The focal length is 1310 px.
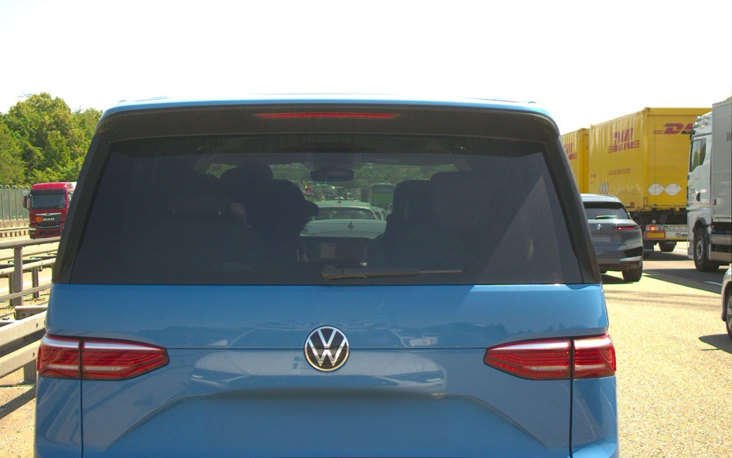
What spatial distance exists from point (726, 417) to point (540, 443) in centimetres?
593

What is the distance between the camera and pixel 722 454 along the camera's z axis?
795 centimetres

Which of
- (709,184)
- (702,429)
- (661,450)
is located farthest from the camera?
(709,184)

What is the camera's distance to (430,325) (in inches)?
150

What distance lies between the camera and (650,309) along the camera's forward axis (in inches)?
735

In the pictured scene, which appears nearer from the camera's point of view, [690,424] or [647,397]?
[690,424]

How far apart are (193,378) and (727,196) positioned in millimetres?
25144

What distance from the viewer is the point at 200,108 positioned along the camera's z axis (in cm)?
420

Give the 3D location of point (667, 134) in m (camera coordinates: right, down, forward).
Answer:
(8.11, -2.37, 34.83)

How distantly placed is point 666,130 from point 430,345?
105 feet

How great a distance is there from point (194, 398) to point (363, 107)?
1.05 metres

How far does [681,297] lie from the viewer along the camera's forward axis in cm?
2091

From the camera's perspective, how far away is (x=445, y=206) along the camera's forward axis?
401 centimetres

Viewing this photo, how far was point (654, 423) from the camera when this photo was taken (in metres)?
9.08

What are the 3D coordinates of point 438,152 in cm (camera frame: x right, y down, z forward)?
(22, -21, 388)

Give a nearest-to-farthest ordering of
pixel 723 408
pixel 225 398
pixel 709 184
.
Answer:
pixel 225 398
pixel 723 408
pixel 709 184

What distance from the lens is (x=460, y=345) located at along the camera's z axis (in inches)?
150

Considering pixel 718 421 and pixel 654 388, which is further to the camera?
pixel 654 388

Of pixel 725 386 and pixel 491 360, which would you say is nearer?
pixel 491 360

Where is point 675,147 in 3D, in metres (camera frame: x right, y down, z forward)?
(8.33, -2.03, 34.86)

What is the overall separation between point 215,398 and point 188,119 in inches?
31.9

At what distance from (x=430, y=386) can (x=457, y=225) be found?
0.49 metres

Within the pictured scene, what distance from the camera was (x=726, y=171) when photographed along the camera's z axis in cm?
2755
